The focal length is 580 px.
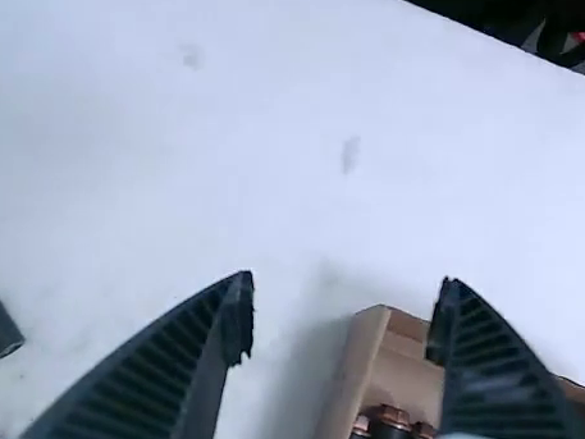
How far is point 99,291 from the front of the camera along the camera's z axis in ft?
0.997

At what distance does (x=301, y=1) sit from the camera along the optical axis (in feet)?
1.165

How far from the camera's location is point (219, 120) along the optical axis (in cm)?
33.1

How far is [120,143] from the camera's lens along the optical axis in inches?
12.64

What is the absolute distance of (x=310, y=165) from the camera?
1.093ft

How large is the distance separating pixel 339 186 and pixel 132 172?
0.384 ft

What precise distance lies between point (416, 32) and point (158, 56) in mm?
161

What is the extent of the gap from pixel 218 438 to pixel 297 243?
4.26 inches

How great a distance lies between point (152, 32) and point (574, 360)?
30.8cm

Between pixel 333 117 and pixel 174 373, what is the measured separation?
26.1cm

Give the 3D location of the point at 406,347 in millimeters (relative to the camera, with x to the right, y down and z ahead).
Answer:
(62, 70, 319)

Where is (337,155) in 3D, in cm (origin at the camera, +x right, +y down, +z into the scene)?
(2.6, -3.8, 33.7)

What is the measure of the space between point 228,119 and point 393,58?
11.1 cm

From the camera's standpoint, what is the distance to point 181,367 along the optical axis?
0.101 meters

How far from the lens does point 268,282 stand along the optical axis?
0.317 m

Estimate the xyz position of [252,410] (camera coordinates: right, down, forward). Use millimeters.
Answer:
(-21, 98, 303)

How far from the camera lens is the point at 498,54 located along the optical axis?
368 millimetres

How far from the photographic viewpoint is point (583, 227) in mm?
351
